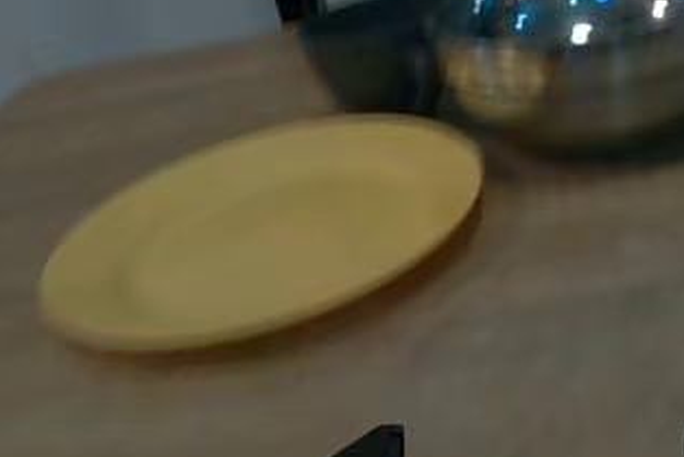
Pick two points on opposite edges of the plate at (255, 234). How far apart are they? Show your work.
Actual size ≈ 21.2 cm
Opposite edges: (39, 306), (479, 160)
Size in pixels = √((479 - 39)² + (306 - 160)²) = 464 px
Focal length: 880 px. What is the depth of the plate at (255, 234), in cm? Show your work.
Distance = focal length × actual size / size in pixels = 880 × 21.2 / 464 = 40.2 cm
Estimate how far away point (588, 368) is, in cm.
30.5
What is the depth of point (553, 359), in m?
0.31
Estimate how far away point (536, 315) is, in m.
0.34
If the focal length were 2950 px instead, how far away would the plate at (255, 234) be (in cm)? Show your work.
Distance = focal length × actual size / size in pixels = 2950 × 21.2 / 464 = 134.8 cm
